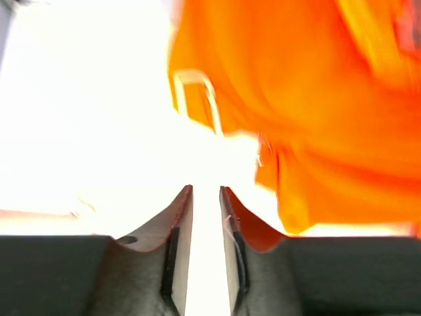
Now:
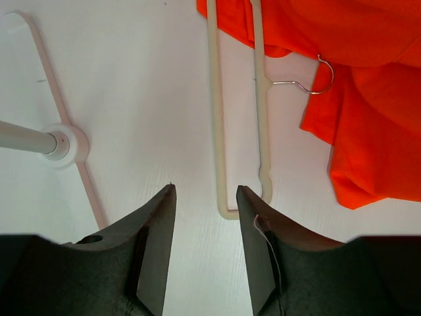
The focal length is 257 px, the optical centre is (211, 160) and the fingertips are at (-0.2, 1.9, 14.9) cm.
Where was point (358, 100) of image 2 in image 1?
[291, 164]
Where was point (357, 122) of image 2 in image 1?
[291, 180]
